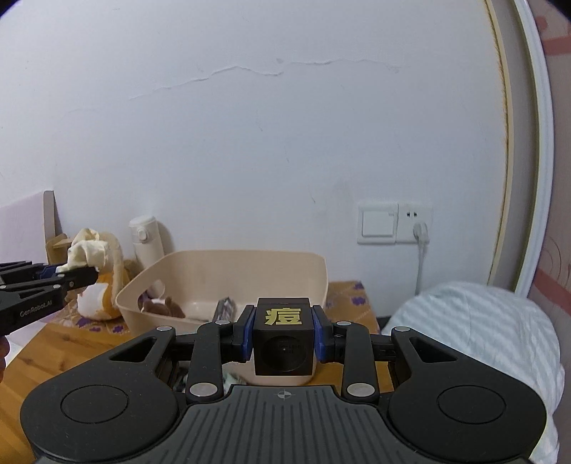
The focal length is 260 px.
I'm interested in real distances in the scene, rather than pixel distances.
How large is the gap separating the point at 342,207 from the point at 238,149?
23.6cm

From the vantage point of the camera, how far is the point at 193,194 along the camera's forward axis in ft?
1.726

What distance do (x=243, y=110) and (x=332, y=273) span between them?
38.8 centimetres

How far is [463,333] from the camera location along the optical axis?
13.31 inches

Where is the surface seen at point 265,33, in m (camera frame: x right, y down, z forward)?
(-0.035, -0.421, 0.391)

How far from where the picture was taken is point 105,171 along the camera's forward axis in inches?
20.02

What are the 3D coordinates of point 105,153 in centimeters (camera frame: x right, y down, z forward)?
(-41.4, -22.7, 49.2)

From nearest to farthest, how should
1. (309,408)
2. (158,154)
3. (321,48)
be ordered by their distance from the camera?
(309,408) < (321,48) < (158,154)

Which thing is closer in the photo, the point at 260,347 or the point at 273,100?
the point at 260,347

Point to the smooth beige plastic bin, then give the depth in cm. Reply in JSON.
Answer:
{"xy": [228, 271], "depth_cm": 48.5}

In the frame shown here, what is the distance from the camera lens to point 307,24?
378 mm

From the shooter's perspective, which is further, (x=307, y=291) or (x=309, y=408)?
(x=307, y=291)

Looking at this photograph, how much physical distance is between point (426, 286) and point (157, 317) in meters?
0.576

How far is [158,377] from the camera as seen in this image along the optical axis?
6.4cm

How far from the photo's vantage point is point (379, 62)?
40.2 centimetres

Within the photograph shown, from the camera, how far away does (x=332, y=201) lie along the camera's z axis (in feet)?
1.708

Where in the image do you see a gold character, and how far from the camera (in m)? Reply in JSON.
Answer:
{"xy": [283, 316], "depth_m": 0.122}

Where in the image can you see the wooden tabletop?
(54,350)

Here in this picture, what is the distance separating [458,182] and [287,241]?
0.405 metres

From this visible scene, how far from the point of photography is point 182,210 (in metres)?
0.541
